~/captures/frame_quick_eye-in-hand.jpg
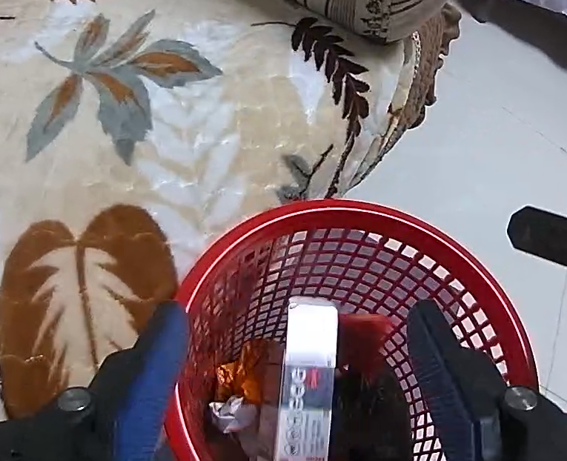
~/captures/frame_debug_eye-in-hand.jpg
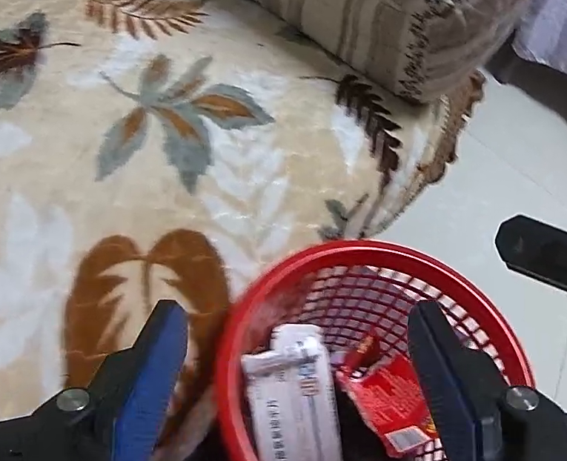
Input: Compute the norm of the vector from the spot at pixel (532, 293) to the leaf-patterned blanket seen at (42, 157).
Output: 104.1cm
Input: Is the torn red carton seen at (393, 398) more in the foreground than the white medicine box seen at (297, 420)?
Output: no
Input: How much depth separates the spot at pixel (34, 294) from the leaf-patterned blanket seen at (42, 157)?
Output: 6.0cm
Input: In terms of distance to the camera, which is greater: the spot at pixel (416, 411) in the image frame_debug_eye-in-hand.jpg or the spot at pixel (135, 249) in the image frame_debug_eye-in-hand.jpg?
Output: the spot at pixel (416, 411) in the image frame_debug_eye-in-hand.jpg
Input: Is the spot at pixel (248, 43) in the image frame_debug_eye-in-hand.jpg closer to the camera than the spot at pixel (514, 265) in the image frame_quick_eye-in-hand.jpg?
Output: yes
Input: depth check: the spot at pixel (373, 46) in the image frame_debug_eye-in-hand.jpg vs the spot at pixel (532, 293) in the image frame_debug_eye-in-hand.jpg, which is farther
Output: the spot at pixel (532, 293) in the image frame_debug_eye-in-hand.jpg
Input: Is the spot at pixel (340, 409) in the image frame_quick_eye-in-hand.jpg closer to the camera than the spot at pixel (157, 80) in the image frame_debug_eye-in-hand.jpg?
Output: yes
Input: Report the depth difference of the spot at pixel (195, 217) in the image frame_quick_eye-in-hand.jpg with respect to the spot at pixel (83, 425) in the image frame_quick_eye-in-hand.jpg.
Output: 19.0cm
